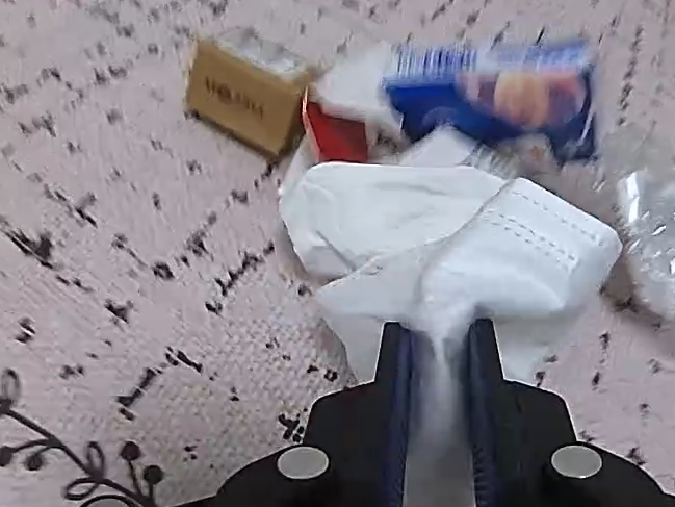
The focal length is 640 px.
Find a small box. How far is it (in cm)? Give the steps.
Position in the image: (247, 80)
Edges: (222, 132), (273, 42)
Apparent size = √((273 − 222)² + (132 − 42)²) = 103 px
Actual size ≈ 3.9 cm
Depth = focal length × actual size ÷ apparent size = 640 × 3.9 ÷ 103 = 24.2 cm
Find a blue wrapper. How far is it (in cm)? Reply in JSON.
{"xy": [491, 96], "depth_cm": 21.3}
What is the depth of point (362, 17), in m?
0.33
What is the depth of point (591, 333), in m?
0.23
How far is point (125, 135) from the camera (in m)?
0.22
